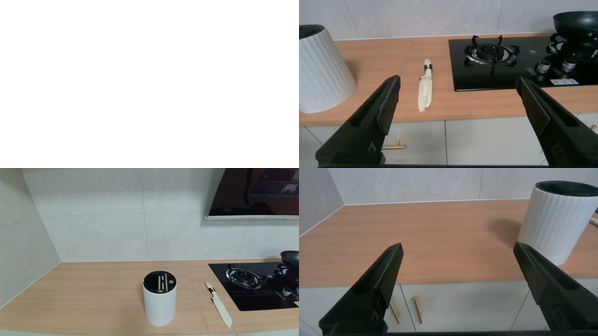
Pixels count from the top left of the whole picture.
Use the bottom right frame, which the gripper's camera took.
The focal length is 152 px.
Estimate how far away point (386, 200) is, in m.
0.87
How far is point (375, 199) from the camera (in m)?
0.86
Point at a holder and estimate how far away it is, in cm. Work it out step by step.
Position in the image: (555, 219)
Endpoints: (530, 198), (583, 230)
Size in the image = √((583 - 530)² + (230 - 198)²) = 62 px
Real size ≈ 15.0 cm
Depth = focal length · real size / size in the image = 152 · 15.0 / 62 = 36.8 cm
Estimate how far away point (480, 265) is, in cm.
44.3
